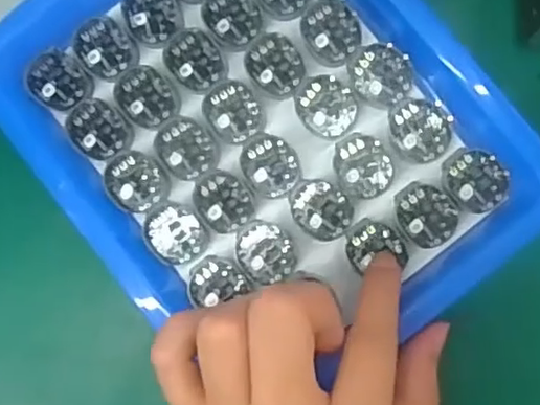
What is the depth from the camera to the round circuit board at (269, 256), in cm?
29.7
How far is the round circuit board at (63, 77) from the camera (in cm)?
30.4
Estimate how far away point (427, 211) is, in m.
0.289
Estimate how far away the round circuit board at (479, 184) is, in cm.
28.9
